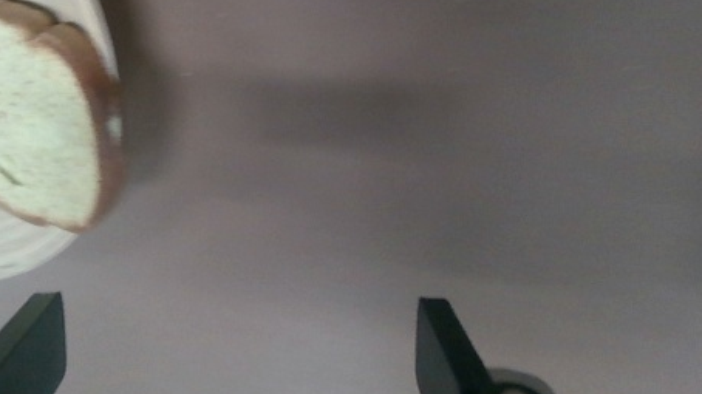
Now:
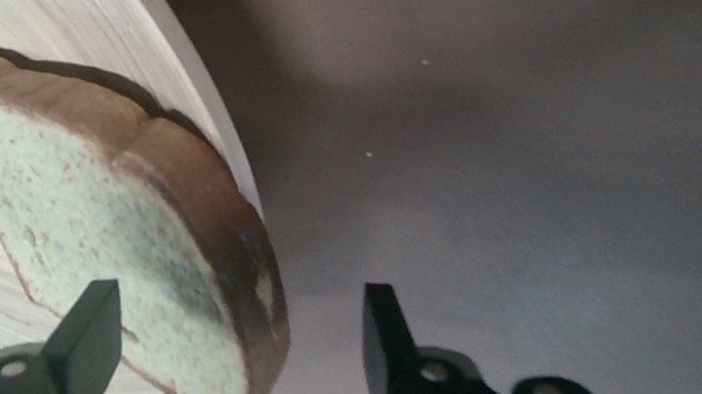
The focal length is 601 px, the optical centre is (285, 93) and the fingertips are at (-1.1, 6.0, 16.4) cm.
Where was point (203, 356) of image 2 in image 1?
[71, 177]
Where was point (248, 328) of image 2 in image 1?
[104, 145]
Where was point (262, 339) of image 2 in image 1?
[108, 160]
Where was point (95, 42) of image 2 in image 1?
out of view
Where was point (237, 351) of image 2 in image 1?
[95, 163]
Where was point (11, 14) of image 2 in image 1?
out of view
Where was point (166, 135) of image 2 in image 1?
[65, 32]
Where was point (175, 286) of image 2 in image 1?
[61, 125]
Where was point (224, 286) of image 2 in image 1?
[94, 114]
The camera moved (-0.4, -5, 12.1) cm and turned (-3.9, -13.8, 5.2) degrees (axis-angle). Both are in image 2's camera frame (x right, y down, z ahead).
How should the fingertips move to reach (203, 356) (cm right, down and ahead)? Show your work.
Match in image 1: (71, 177)
Lens distortion: small
With the camera's turn undone = (71, 177) rotated by (3.9, 13.8, -5.2) degrees = (231, 144)
Parallax in y = 144 - 356 = -212 px
Pixels from centre = 144 - 93 = 51 px
Depth = (focal length * move down - pixels from centre * move ahead) / parallax = (601 * (-5) - 51 * 12.1) / (-212) = (-3005 - 617.1) / (-212) = -3622.1 / (-212) = 17.1 cm
Right of the camera = (x - centre x) * depth / focal length = (203 - 285) * 17.1 / 601 = -2.3 cm
Down from the camera = (y - centre y) * depth / focal length = (356 - 93) * 17.1 / 601 = 7.5 cm
From the fingertips = (right, down, depth) - fingertips = (-2.3, 7.5, 17.1) - (-1.1, 6.0, 16.4) = (-1.2, 1.5, 0.7) cm
If I closed now, would that point be between the fingertips? maybe
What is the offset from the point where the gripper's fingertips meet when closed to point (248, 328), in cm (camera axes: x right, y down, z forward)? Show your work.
Match in image 1: (104, 145)
Lens distortion: small
With the camera's turn undone = (104, 145) rotated by (3.9, 13.8, -5.2) degrees = (258, 112)
Parallax in y = 112 - 328 = -216 px
Pixels from centre = 112 - 93 = 19 px
Depth = (focal length * move down - pixels from centre * move ahead) / parallax = (601 * (-5) - 19 * 12.1) / (-216) = (-3005 - 229.9) / (-216) = -3234.9 / (-216) = 15.0 cm
Right of the camera = (x - centre x) * depth / focal length = (248 - 285) * 15.0 / 601 = -0.9 cm
Down from the camera = (y - centre y) * depth / focal length = (328 - 93) * 15.0 / 601 = 5.9 cm
From the fingertips = (right, down, depth) - fingertips = (-0.9, 5.9, 15.0) - (-1.1, 6.0, 16.4) = (0.2, -0.1, -1.4) cm
If I closed now, would that point be between the fingertips? yes
